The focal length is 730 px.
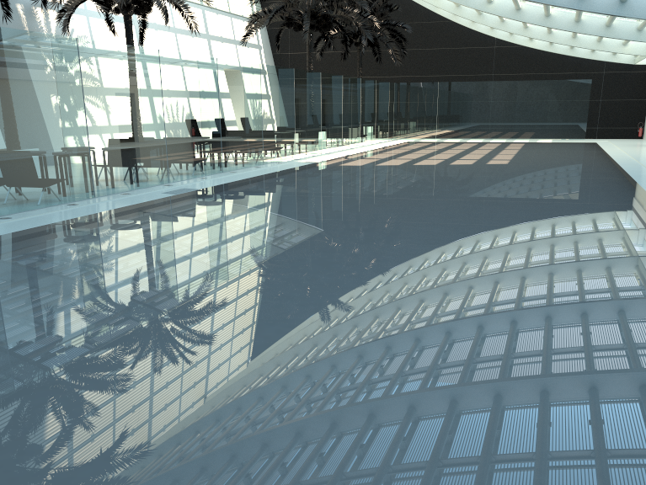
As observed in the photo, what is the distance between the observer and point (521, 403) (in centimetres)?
397

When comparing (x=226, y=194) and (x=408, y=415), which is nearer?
(x=408, y=415)

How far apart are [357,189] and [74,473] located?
1239 cm

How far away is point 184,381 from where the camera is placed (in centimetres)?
436

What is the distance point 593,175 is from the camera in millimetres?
18057

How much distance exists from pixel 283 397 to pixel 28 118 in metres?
9.50

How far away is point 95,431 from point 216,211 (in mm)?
8599

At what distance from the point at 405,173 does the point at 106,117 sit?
7724mm

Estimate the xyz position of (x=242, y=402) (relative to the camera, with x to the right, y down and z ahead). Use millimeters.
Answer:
(-452, 884, 4008)

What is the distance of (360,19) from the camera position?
28565 millimetres

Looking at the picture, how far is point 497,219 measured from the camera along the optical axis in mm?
11024

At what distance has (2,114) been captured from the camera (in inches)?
452

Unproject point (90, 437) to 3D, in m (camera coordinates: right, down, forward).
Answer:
(-1.17, 0.96, 3.56)

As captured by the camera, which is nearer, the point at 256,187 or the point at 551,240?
the point at 551,240

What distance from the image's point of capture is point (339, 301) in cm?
626

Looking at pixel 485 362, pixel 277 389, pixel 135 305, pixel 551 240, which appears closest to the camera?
pixel 277 389

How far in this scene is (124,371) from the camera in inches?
179

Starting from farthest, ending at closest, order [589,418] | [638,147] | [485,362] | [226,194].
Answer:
1. [638,147]
2. [226,194]
3. [485,362]
4. [589,418]

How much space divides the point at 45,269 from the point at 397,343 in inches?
168

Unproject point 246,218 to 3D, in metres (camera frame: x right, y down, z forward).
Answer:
(-1.15, -0.34, 11.30)

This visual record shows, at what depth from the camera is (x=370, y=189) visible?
15.2m

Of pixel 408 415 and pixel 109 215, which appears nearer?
pixel 408 415

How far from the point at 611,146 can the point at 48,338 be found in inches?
1138
